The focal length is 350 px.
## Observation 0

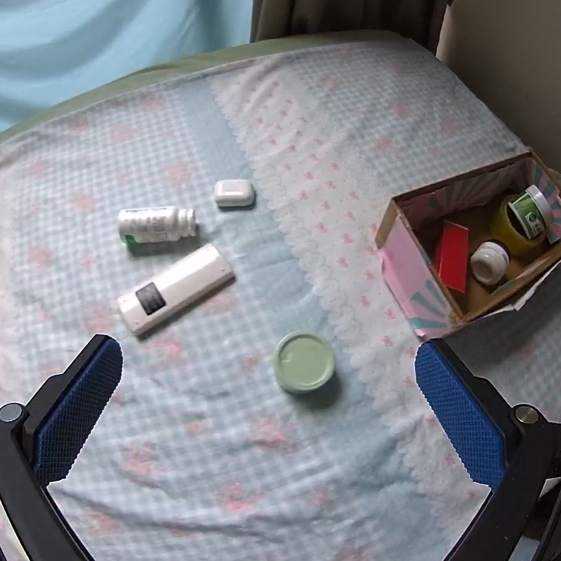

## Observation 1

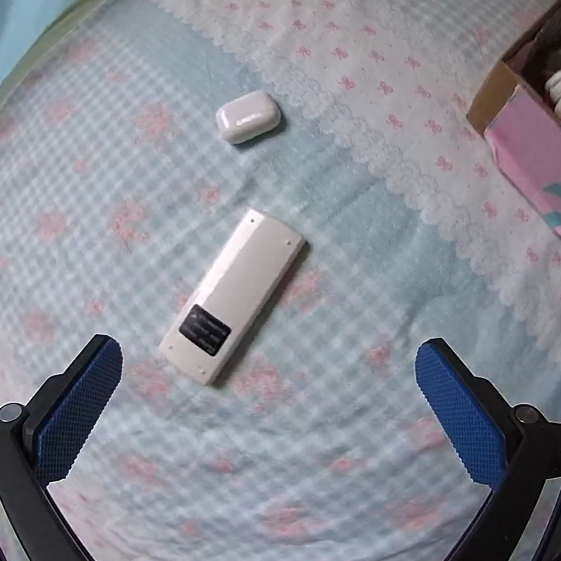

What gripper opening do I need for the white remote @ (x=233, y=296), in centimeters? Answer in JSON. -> {"estimate_cm": 5.6}
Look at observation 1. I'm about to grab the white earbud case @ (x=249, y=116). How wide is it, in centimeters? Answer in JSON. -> {"estimate_cm": 6.0}
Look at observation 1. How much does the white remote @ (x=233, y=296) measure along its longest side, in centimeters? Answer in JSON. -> {"estimate_cm": 15.4}
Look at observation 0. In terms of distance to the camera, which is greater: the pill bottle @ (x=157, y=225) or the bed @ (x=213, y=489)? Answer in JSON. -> {"estimate": "pill bottle"}
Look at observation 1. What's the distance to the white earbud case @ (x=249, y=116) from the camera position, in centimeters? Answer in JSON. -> {"estimate_cm": 30.7}
